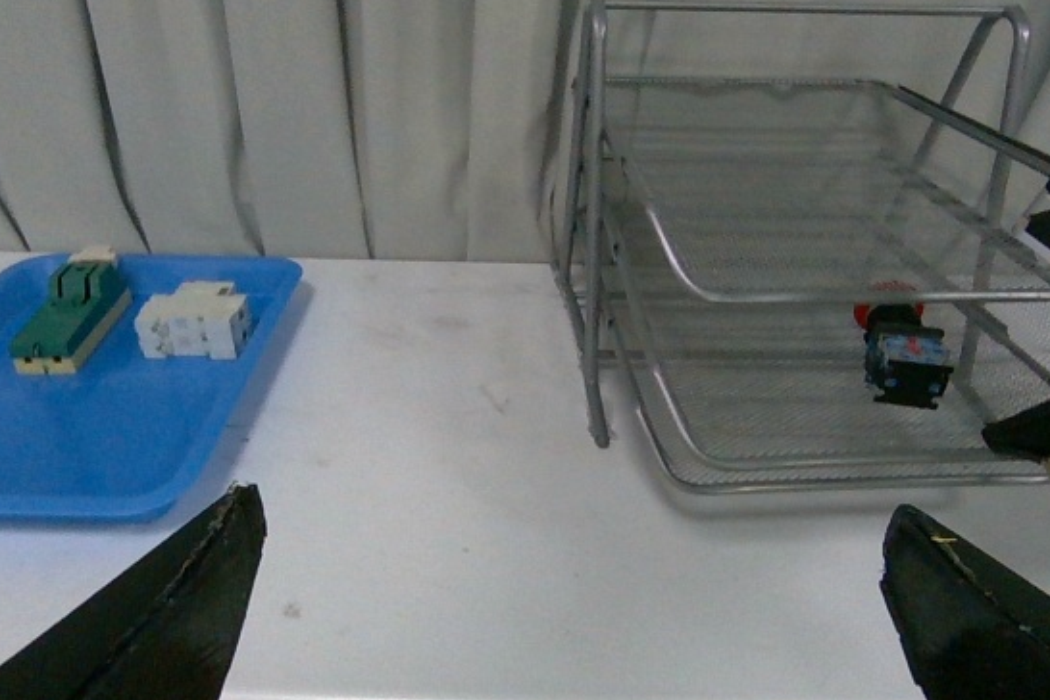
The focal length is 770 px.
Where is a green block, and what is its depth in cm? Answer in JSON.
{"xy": [68, 312], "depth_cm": 58.2}
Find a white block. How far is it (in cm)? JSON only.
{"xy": [193, 320], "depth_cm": 56.5}
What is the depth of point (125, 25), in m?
0.601
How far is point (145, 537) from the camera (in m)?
0.442
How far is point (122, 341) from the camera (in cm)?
61.4
